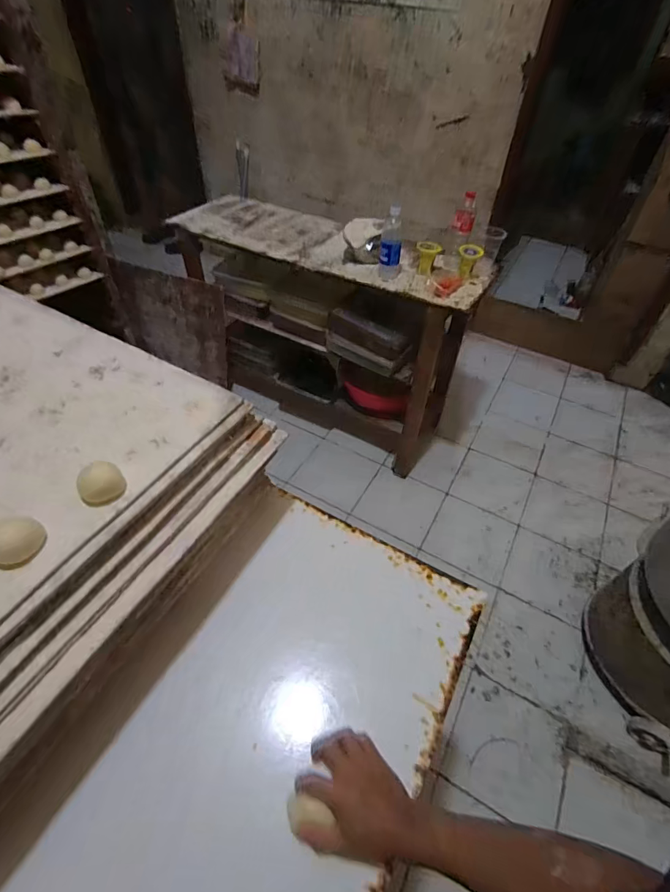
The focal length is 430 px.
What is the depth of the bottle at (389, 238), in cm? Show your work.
Edges: (394, 205), (388, 280)
Actual size: about 22.6 cm
Size in pixels = sqrt((394 - 388)^2 + (280 - 205)^2) = 75 px
Distance from the camera = focal length * actual size / size in pixels = 430 * 22.6 / 75 = 129.6 cm
